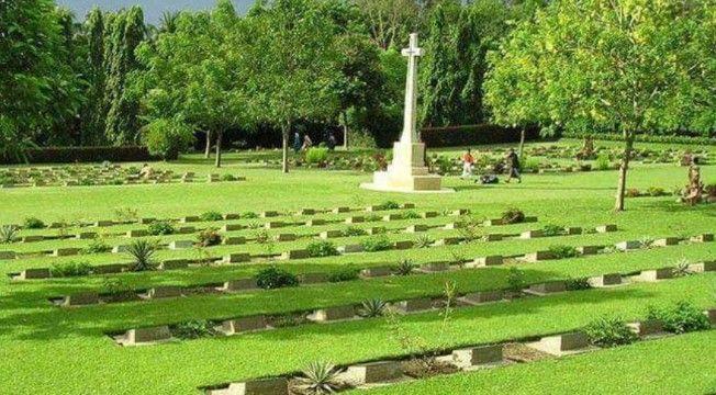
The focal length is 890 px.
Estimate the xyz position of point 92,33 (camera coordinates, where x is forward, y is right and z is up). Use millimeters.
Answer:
(62938, -18816, 11648)

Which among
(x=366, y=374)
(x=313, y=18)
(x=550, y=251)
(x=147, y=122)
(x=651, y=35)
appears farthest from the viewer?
(x=147, y=122)

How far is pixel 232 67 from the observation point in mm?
51156

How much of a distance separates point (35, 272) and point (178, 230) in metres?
7.67

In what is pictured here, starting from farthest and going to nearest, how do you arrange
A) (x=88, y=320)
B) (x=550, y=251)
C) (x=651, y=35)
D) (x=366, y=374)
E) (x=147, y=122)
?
(x=147, y=122) → (x=651, y=35) → (x=550, y=251) → (x=88, y=320) → (x=366, y=374)

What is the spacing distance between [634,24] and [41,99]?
20927mm

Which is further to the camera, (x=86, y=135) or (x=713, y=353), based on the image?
(x=86, y=135)

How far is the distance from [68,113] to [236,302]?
4.47m

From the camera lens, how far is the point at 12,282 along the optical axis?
16906 mm

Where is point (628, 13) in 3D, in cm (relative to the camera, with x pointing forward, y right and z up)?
(2936, 896, 609)

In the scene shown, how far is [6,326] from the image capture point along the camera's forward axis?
13359 mm

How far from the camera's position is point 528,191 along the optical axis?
37.7 metres

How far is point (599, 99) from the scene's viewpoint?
2841 centimetres

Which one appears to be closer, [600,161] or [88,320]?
[88,320]

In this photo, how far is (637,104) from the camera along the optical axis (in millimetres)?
28844

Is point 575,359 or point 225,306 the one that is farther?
point 225,306

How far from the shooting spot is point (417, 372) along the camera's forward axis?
11.4 metres

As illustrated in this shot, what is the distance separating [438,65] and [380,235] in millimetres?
51627

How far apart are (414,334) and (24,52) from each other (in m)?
7.80

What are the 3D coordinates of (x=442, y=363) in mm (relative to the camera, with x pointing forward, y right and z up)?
(11719, 1110, -2198)

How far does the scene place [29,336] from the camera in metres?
12.7

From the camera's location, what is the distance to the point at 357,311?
48.6 feet

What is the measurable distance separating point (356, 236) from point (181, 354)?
41.1ft
